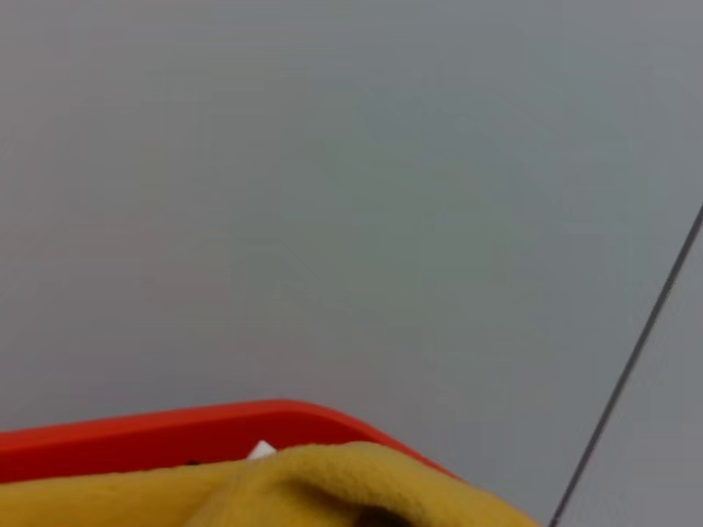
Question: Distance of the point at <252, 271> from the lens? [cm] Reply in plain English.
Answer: In camera coordinates, the point at <252, 271> has a depth of 71.0cm.

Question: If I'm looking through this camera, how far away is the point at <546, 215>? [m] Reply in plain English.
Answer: In this image, the depth of the point at <546, 215> is roughly 0.776m.

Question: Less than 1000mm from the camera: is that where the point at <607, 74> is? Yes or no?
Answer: yes

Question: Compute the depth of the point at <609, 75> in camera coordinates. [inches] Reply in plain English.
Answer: The point at <609, 75> sits 29.3in from the camera.

